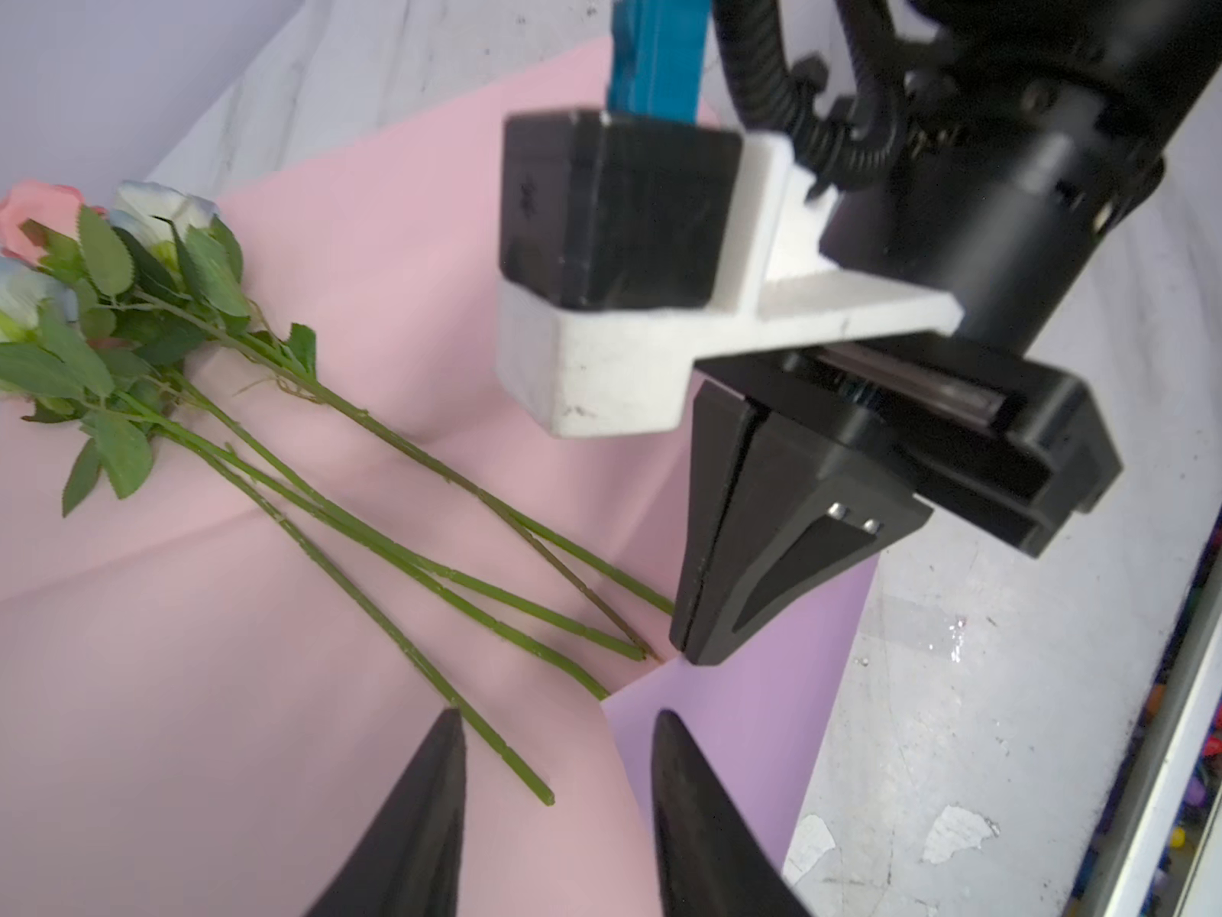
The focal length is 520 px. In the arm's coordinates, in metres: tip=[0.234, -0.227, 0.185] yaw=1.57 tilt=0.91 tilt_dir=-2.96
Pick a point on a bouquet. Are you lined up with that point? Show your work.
Bouquet: at (72, 322)
Going straight down, the gripper lands at: (635, 721)
Offset right in the image ≈ -0.338 m
Offset up in the image ≈ 0.215 m
Image right, in the arm's axes = (cos(yaw), sin(yaw)) = (cos(1.57), sin(1.57)) = (0.001, 1.000)
Image up, in the arm's axes = (-sin(yaw), cos(yaw)) = (-1.000, 0.001)
Move = offset right · image right + offset up · image up = -0.338 · (0.001, 1.000) + 0.215 · (-1.000, 0.001) = (-0.215, -0.338) m
Target = tip + move = (0.234, -0.227) + (-0.215, -0.338) = (0.019, -0.565) m
Length of the move = √((-0.215)² + (-0.338)²) = 0.401 m
Lined up (within 0.02 m)? 0.401 ≥ 0.02, so no
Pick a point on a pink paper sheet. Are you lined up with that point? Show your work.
Pink paper sheet: at (179, 720)
Going straight down, the gripper lands at: (635, 721)
Offset right in the image ≈ -0.247 m
Offset up in the image ≈ 0.000 m
Image right, in the arm's axes = (cos(yaw), sin(yaw)) = (cos(1.57), sin(1.57)) = (0.001, 1.000)
Image up, in the arm's axes = (-sin(yaw), cos(yaw)) = (-1.000, 0.001)
Move = offset right · image right + offset up · image up = -0.247 · (0.001, 1.000) + 0.000 · (-1.000, 0.001) = (0.000, -0.247) m
Target = tip + move = (0.234, -0.227) + (0.000, -0.247) = (0.234, -0.474) m
Length of the move = √(0.000² + (-0.247)²) = 0.247 m
Lined up (within 0.02 m)? 0.247 ≥ 0.02, so no
